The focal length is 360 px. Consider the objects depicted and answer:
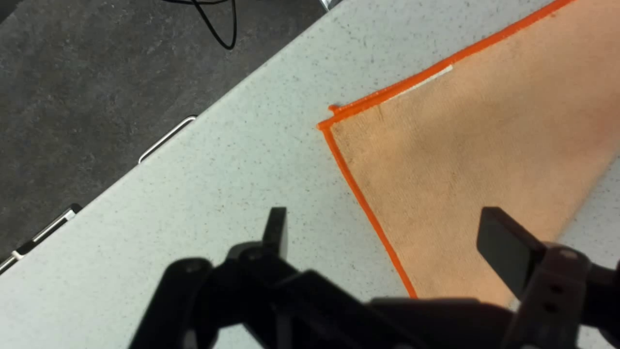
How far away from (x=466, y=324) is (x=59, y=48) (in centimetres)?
156.6

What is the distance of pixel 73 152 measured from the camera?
1.406m

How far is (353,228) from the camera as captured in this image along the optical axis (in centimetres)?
30.3

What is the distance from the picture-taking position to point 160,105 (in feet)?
4.201

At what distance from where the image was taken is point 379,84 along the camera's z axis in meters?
0.257

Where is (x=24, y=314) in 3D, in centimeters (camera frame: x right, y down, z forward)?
(-32.4, 15.8, 40.3)

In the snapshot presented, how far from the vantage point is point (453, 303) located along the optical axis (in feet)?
0.316

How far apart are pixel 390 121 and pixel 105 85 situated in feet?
4.349

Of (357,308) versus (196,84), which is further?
(196,84)

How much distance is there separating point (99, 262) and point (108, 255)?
0.015m

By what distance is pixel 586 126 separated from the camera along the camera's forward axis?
243 millimetres

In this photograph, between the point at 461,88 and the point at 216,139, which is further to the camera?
the point at 216,139

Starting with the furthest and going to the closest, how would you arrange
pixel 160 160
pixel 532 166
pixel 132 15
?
pixel 132 15 → pixel 160 160 → pixel 532 166

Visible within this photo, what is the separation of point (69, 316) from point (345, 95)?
0.386m

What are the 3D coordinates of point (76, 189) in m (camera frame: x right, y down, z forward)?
(-0.971, 0.060, 1.471)

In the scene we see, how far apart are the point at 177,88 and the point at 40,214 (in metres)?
0.889

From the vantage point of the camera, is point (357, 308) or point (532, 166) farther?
point (532, 166)

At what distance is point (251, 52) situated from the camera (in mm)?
1157

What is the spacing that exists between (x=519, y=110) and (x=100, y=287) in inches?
16.39

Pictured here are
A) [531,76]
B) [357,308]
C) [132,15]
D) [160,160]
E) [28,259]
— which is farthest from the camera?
[132,15]

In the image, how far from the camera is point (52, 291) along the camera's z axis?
1.256 feet

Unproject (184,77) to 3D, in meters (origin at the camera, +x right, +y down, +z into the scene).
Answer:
(-0.438, -0.336, 1.226)

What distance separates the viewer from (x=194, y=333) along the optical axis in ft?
0.282
